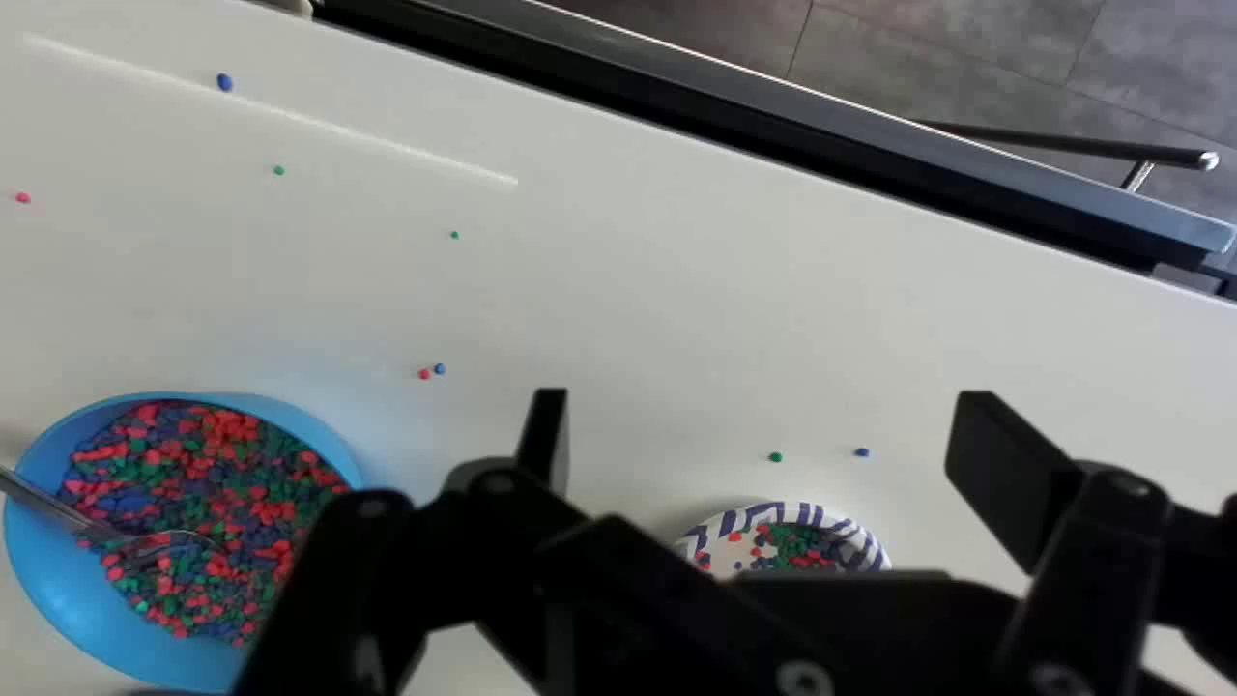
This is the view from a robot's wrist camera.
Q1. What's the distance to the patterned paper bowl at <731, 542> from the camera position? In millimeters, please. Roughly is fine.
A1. roughly 437 mm

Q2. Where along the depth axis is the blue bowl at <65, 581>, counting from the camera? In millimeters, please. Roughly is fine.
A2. roughly 415 mm

